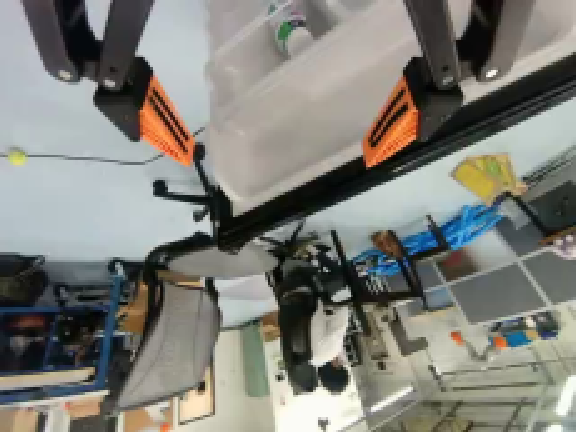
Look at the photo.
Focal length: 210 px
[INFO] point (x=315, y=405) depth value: 18 ft
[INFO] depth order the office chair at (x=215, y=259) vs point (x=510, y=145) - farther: point (x=510, y=145)
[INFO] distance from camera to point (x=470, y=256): 9 ft
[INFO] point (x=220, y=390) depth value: 19 ft
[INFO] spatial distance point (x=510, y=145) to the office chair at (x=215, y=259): 7 ft
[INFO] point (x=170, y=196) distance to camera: 4 ft
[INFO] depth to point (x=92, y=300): 8 ft
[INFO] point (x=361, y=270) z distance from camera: 11 ft
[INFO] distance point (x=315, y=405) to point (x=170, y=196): 23 ft
